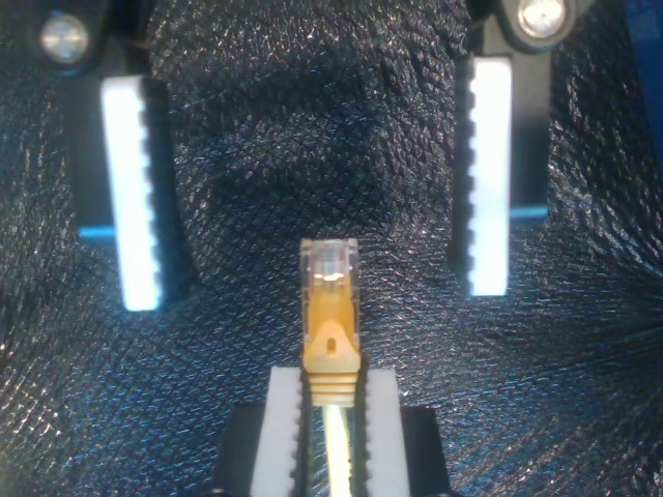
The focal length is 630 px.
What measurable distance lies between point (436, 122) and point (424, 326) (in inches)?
5.93

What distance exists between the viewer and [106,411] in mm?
448

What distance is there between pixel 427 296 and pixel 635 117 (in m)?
0.206

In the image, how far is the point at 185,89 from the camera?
0.467 metres

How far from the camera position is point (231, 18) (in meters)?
0.471

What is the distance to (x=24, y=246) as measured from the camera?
0.458 metres

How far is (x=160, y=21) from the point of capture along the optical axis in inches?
18.56

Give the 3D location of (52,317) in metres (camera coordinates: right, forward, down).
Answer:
(-0.205, 0.455, 0.051)

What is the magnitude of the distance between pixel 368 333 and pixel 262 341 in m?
0.076

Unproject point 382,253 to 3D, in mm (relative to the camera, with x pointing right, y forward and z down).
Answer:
(32, 461, 5)

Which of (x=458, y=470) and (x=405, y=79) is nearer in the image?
(x=458, y=470)

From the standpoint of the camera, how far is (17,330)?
45.5 cm

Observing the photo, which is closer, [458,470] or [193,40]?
[458,470]

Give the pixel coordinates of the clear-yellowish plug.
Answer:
[329,285]

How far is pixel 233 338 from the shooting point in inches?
17.89

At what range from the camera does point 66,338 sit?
454 millimetres

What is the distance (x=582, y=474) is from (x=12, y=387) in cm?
40.3

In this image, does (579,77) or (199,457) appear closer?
(199,457)
